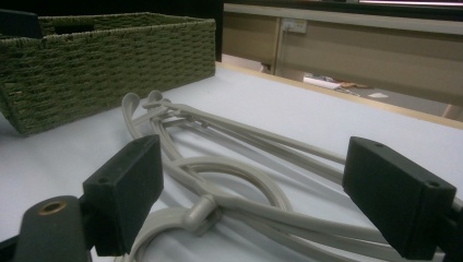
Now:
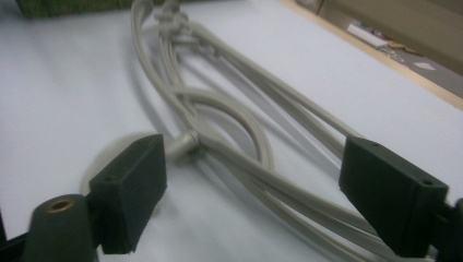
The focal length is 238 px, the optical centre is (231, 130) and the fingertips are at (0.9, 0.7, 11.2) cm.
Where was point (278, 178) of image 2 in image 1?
[297, 216]
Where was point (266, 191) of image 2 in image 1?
[290, 234]
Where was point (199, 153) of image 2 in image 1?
[216, 217]
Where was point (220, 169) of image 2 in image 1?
[240, 227]
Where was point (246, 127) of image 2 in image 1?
[254, 182]
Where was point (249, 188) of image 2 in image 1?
[274, 238]
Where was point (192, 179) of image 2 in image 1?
[216, 244]
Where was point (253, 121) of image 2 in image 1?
[258, 172]
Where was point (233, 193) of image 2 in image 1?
[260, 248]
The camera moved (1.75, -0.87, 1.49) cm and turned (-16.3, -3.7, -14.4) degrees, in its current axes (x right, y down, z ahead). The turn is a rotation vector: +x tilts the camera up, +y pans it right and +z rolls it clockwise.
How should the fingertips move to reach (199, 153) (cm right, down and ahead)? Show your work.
Match in image 1: (216, 217)
Lens distortion: small
Corrected for the turn = (216, 217) rotated by (16.3, 3.7, 14.4) degrees = (220, 142)
Shift in x = 220 - 199 = 21 px
Pixels from centre = 220 - 231 = -11 px
Depth = (focal length · move right - pixels from centre · move ahead) / shift = (238 · 1.75 - (-11) · 1.49) / 21 = (416.5 - (-16.39)) / 21 = 432.89 / 21 = 20.6 cm
Right of the camera = (x - centre x) · depth / focal length = (199 - 231) · 20.6 / 238 = -2.8 cm
Down from the camera = (y - centre y) · depth / focal length = (153 - 130) · 20.6 / 238 = 2.0 cm
From the fingertips = (right, down, depth) - fingertips = (-2.8, 2.0, 20.6) - (0.9, 0.7, 11.2) = (-3.7, 1.3, 9.4) cm
Would closing now pinch that exact spot? no
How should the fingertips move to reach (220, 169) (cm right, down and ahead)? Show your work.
Match in image 1: (240, 227)
Lens distortion: small
Corrected for the turn = (240, 227) rotated by (16.3, 3.7, 14.4) degrees = (240, 156)
Shift in x = 240 - 220 = 20 px
Pixels from centre = 240 - 231 = 9 px
Depth = (focal length · move right - pixels from centre · move ahead) / shift = (238 · 1.75 - 9 · 1.49) / 20 = (416.5 - 13.41) / 20 = 403.09 / 20 = 20.2 cm
Right of the camera = (x - centre x) · depth / focal length = (220 - 231) · 20.2 / 238 = -0.9 cm
Down from the camera = (y - centre y) · depth / focal length = (169 - 130) · 20.2 / 238 = 3.3 cm
From the fingertips = (right, down, depth) - fingertips = (-0.9, 3.3, 20.2) - (0.9, 0.7, 11.2) = (-1.8, 2.6, 9.0) cm
Would closing now pinch that exact spot? no
